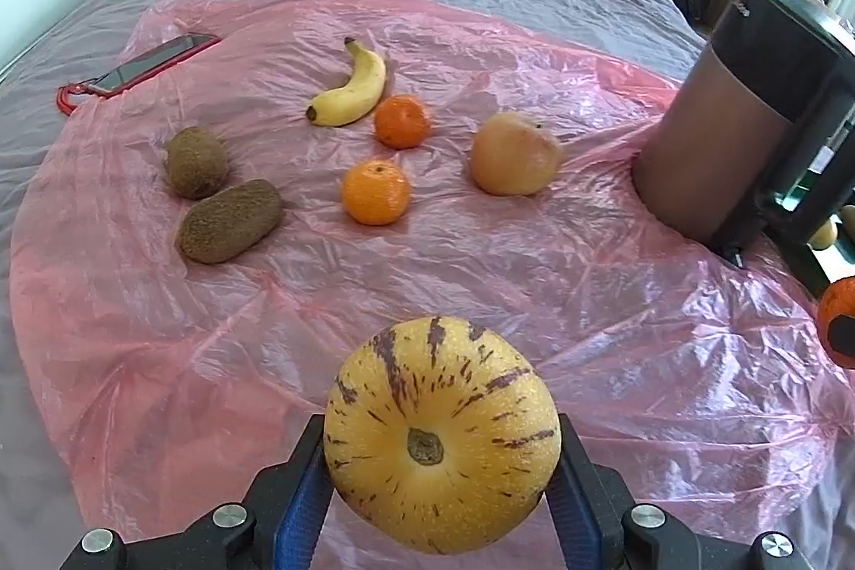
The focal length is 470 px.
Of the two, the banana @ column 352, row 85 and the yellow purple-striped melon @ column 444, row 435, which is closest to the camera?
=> The yellow purple-striped melon
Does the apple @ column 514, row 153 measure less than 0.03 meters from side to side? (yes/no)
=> No
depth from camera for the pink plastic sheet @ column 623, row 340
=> 27.1 centimeters
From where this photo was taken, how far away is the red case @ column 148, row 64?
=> 40.3 centimeters
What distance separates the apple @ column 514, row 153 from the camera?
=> 32.2 centimeters
